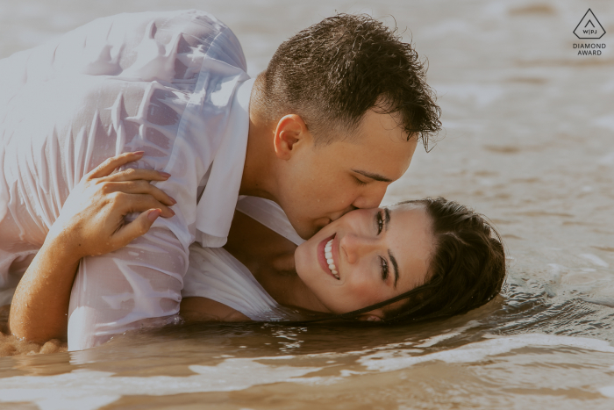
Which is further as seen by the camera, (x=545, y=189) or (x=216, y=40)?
(x=545, y=189)

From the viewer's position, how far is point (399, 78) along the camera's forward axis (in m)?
2.93

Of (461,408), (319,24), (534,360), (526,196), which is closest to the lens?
(461,408)

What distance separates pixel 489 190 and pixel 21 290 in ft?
11.7

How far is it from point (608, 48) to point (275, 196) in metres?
7.98

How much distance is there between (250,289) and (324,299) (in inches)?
14.6

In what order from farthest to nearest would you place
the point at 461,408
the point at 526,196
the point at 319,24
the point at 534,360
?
the point at 526,196 → the point at 319,24 → the point at 534,360 → the point at 461,408

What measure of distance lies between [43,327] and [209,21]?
5.40 feet

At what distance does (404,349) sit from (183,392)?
3.15 feet

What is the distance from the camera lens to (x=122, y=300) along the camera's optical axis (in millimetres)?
2609

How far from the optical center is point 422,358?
2.62 meters

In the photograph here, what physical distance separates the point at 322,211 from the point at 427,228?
50 centimetres

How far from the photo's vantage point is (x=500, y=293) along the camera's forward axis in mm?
3629

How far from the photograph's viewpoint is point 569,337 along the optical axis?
2.93 metres

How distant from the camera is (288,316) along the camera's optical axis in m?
3.33

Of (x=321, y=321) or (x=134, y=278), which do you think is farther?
(x=321, y=321)

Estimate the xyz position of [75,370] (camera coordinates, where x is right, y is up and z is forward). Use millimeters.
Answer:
(-835, -599, 2455)

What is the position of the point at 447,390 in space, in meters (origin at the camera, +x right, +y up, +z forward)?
(0.47, -0.62, 2.27)

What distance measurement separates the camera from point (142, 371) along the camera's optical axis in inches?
95.4

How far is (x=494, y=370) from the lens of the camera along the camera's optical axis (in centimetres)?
247

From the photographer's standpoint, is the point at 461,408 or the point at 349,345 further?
the point at 349,345

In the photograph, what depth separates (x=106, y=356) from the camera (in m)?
2.60

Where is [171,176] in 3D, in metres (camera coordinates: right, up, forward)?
(-0.54, 0.12, 2.73)
